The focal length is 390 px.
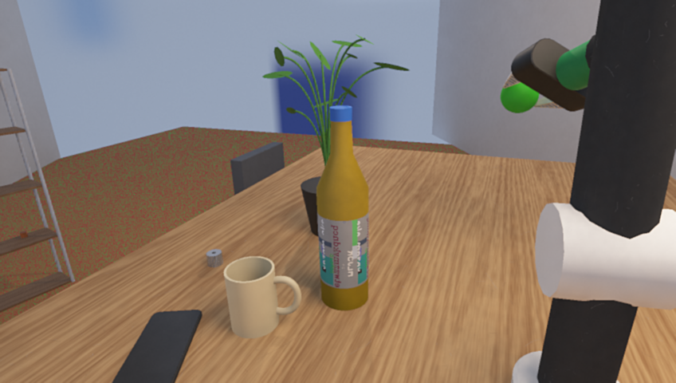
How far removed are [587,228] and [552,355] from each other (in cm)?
14.7

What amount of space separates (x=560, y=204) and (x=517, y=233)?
1.654ft

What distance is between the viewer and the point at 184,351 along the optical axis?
514 millimetres

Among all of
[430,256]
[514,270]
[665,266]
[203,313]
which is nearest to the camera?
[665,266]

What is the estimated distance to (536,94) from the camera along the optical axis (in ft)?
2.327

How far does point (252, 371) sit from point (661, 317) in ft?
1.907

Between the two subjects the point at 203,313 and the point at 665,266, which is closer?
the point at 665,266

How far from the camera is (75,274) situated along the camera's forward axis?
2.263 metres

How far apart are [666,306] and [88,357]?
2.119 ft

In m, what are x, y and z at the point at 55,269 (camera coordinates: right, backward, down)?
(-1.673, -2.318, 0.460)

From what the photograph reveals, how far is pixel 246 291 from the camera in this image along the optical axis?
51.9cm

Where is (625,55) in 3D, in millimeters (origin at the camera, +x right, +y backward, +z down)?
(217, -296, -103)

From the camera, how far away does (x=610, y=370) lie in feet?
1.191

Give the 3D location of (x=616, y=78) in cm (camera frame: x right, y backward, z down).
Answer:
(21.5, -30.2, -8.7)

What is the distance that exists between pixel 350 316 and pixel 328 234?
131 millimetres

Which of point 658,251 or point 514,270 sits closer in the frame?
point 658,251

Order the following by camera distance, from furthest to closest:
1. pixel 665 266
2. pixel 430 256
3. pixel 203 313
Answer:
pixel 430 256
pixel 203 313
pixel 665 266

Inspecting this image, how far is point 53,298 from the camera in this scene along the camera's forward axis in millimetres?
645

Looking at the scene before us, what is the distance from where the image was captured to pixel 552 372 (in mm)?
392

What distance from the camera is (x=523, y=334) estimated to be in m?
0.539

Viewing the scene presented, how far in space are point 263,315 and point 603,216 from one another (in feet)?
1.364

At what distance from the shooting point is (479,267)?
0.702 m
